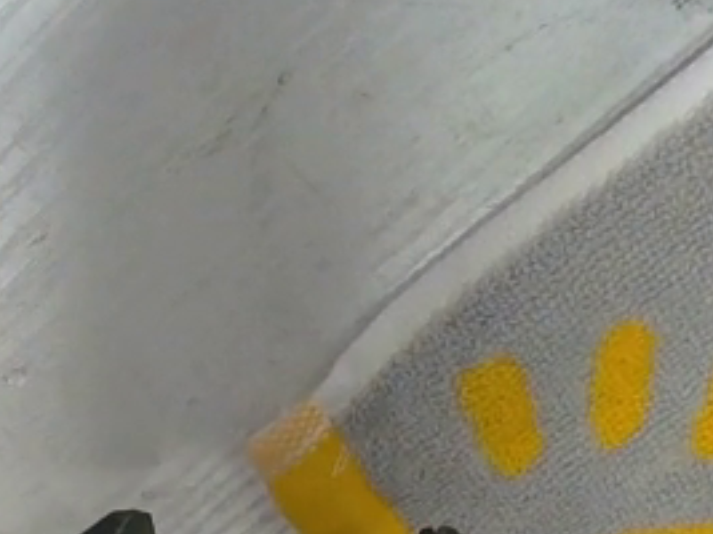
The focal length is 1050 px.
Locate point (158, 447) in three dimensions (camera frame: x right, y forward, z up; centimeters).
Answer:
(-3.0, 15.9, -2.8)

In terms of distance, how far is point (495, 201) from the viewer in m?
0.155

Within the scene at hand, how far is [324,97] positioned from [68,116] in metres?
0.035

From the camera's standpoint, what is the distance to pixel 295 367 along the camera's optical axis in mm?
158

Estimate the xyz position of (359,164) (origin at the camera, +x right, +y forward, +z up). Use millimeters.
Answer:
(0, 151, 14)

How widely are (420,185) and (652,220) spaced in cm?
3.5

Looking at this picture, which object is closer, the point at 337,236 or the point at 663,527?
the point at 337,236

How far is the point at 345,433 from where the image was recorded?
16.2cm

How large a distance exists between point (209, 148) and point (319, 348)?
0.109ft

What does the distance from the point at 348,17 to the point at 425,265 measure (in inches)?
1.43

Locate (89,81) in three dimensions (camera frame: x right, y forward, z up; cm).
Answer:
(-3.6, 14.3, 2.4)

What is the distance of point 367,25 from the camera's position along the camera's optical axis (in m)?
0.146

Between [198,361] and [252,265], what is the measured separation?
1.7cm

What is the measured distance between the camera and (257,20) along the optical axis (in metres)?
0.144

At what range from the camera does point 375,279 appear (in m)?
0.156

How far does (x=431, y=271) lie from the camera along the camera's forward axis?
0.513 ft

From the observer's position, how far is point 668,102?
153mm

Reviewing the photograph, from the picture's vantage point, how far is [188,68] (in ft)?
0.474

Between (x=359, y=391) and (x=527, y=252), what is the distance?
0.106 ft
